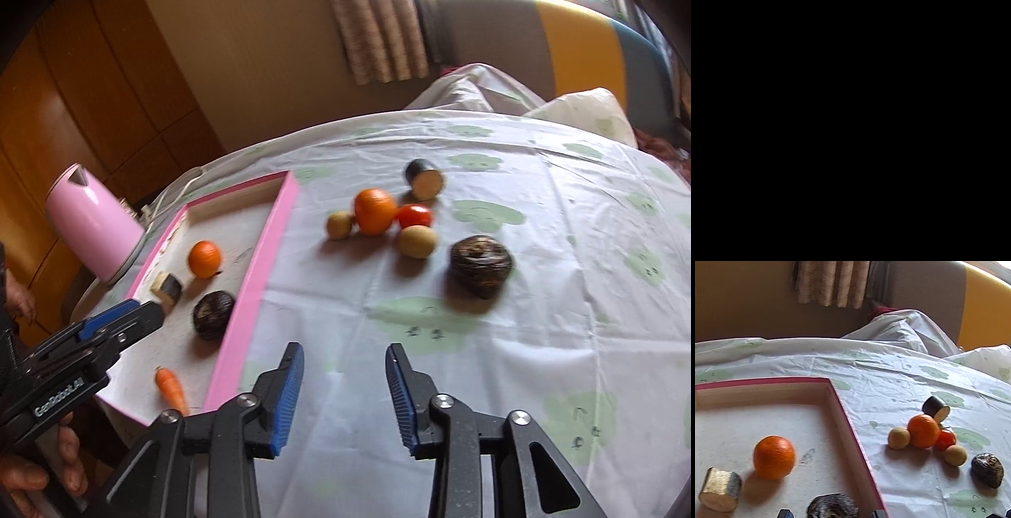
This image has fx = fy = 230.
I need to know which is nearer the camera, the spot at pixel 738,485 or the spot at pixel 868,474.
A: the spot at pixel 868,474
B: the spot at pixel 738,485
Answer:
B
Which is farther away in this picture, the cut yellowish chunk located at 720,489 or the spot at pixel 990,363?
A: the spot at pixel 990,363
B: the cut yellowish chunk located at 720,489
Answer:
A
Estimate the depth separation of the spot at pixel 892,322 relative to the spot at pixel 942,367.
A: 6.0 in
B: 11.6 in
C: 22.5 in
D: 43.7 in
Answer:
B
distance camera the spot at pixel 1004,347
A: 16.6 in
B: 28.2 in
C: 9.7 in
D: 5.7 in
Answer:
B
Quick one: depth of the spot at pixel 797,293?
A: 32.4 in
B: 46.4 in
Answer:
B
